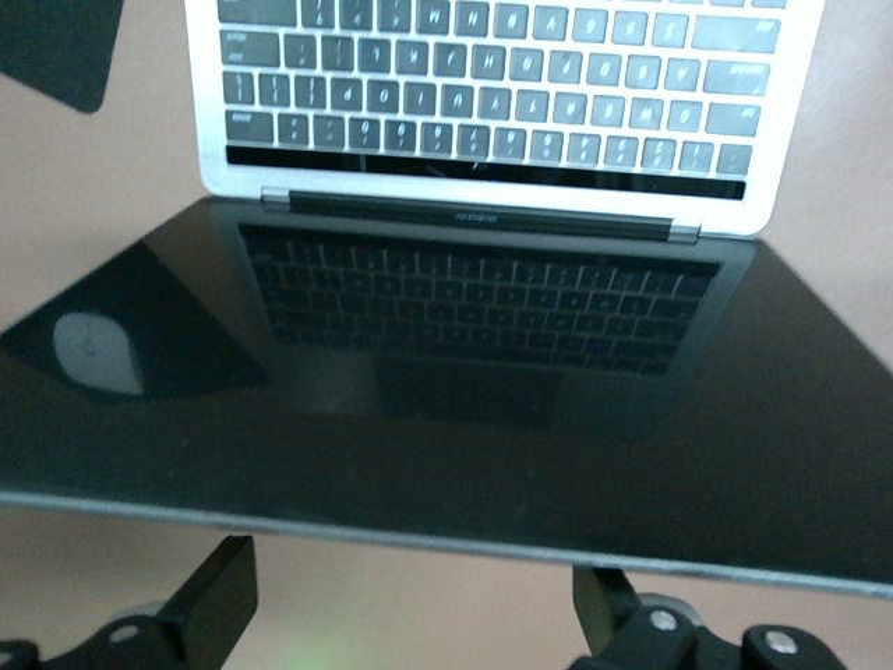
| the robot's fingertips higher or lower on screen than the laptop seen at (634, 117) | Lower. |
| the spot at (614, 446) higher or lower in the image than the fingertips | Higher. |
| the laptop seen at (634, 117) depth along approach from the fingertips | 11.8 cm. |
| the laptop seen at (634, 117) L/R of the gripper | Right. |
